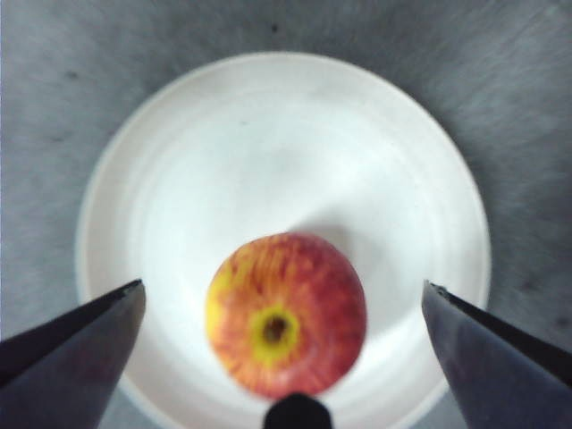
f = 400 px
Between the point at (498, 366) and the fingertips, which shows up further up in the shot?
The fingertips
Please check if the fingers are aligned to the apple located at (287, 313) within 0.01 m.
Nope
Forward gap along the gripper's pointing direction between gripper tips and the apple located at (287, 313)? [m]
0.018 m
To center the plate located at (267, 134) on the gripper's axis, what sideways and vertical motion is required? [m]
Left 0.013 m and up 0.034 m
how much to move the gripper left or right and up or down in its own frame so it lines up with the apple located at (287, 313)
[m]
Left 0.002 m and down 0.021 m
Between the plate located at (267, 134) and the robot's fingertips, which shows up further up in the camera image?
The plate located at (267, 134)
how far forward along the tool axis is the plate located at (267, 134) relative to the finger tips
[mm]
103 mm
